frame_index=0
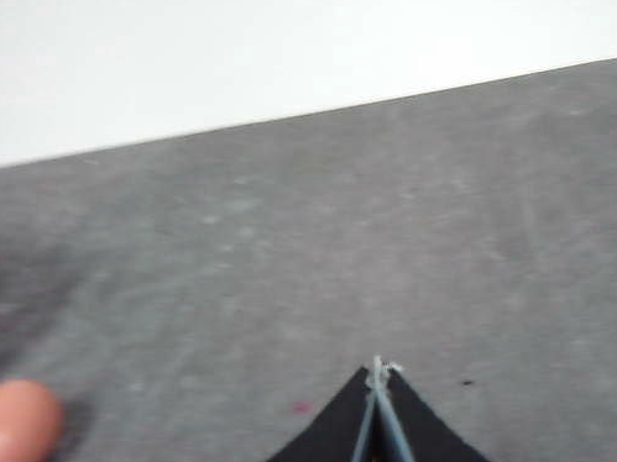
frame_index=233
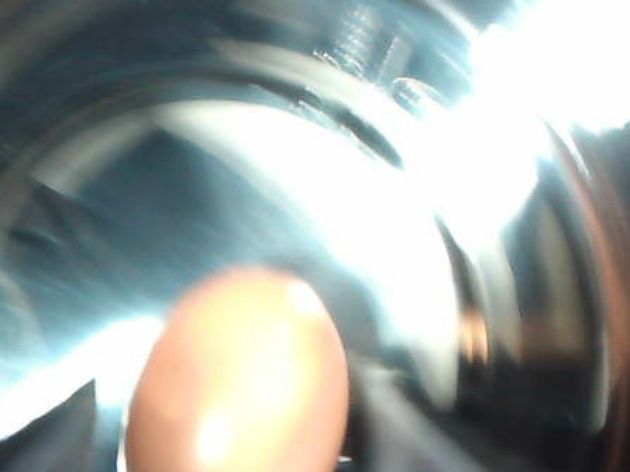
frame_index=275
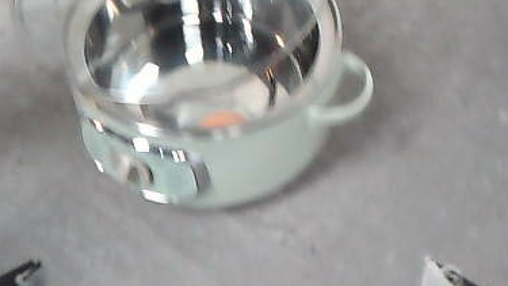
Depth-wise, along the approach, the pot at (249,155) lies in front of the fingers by 13.3 inches.
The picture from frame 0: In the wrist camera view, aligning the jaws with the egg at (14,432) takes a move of 7.0 inches left and 3.9 inches down.
